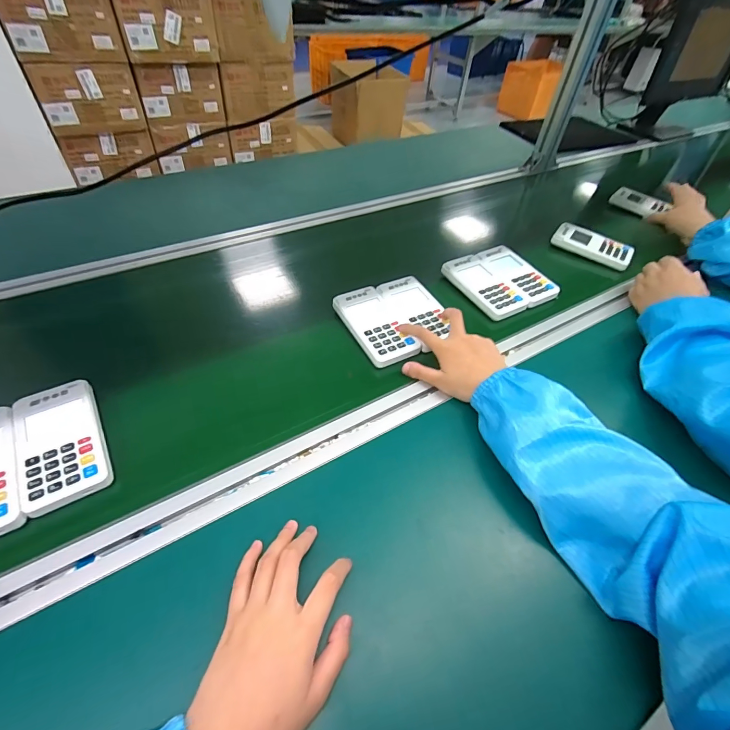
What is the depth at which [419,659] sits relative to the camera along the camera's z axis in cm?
36.3

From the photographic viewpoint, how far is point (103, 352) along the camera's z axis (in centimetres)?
205.8

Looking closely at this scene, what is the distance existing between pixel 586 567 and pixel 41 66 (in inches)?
69.67

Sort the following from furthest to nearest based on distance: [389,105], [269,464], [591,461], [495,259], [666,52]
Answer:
[389,105]
[666,52]
[495,259]
[269,464]
[591,461]

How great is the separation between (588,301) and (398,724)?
0.60 m

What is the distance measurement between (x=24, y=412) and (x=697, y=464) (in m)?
0.74

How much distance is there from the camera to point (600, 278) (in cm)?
70.0

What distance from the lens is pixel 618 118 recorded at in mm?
1270

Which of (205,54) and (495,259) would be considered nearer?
(495,259)

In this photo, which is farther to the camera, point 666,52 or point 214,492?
point 666,52

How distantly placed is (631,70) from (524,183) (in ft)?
2.10

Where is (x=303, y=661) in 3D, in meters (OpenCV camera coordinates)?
(-0.041, 0.201, 0.259)

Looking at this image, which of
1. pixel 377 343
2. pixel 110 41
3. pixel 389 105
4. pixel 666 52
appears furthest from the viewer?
pixel 389 105

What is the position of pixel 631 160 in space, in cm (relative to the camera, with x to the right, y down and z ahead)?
(90.5, -69.6, 129.8)

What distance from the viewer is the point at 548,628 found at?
346 mm

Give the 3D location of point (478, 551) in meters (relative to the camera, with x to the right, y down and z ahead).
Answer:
(0.118, 0.193, 0.397)

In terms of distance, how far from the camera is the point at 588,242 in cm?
70.4

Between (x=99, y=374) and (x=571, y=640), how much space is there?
2413 millimetres

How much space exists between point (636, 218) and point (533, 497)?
0.74 metres

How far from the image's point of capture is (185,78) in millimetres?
1335

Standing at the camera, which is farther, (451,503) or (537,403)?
(451,503)

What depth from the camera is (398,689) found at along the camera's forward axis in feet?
1.14

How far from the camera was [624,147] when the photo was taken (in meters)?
1.17
